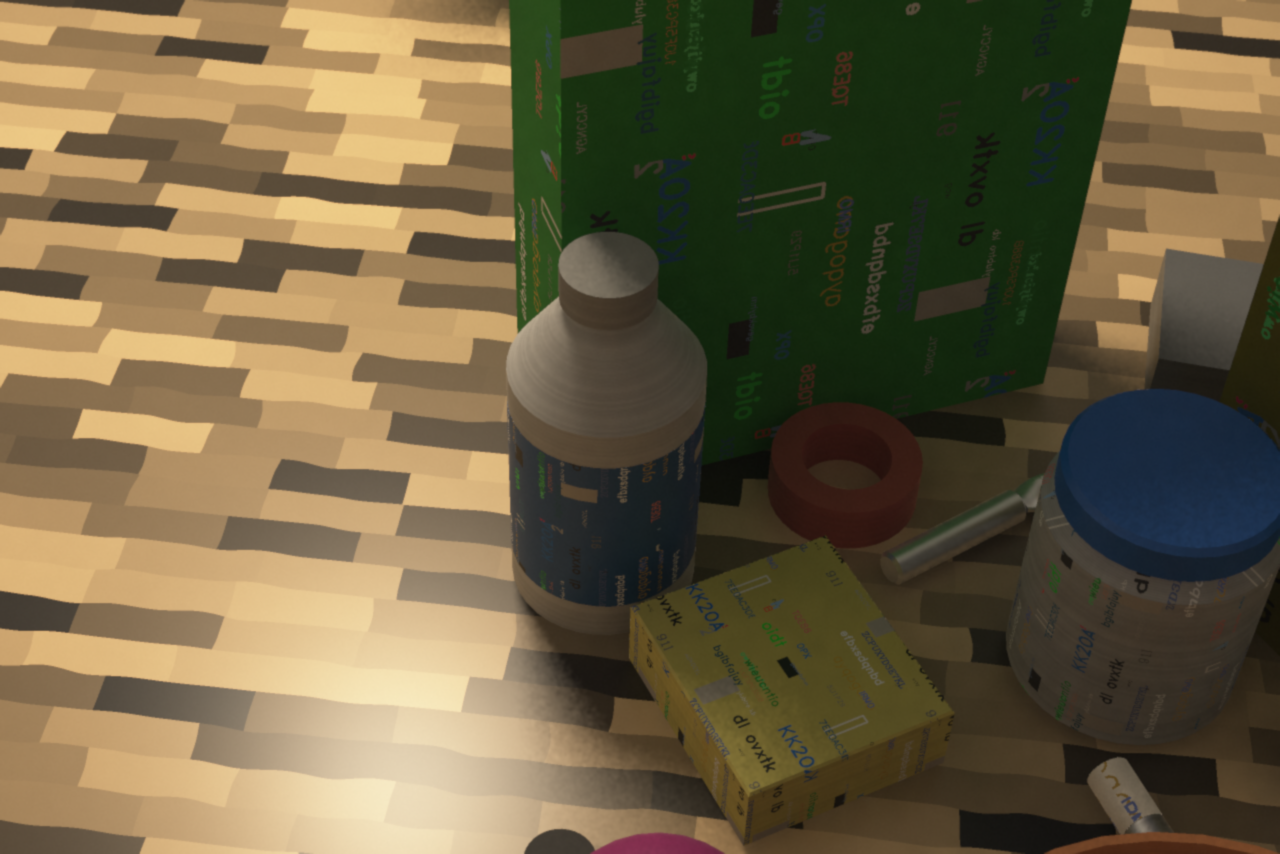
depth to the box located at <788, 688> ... 64.4 centimeters
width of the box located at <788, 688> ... 7.7 centimeters
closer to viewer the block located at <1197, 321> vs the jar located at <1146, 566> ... the jar
